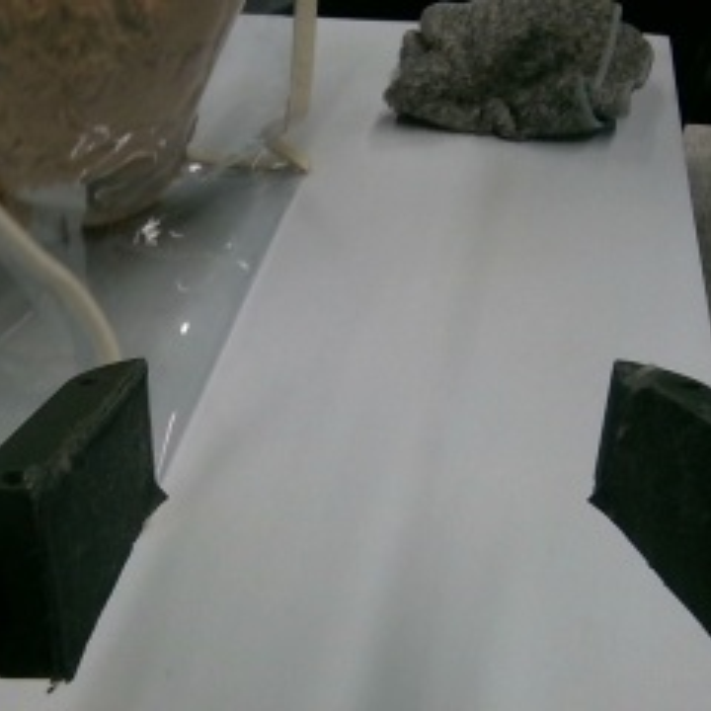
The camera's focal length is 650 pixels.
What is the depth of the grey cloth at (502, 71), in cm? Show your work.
Actual span ≈ 16.0 cm
Edges: (395, 71), (650, 71)
Span in pixels = 650 - 395 = 255 px
Distance from the camera = focal length · actual span / span in pixels = 650 · 16.0 / 255 = 40.8 cm
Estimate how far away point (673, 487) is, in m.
0.077
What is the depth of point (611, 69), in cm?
39.7
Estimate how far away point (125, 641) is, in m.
0.214
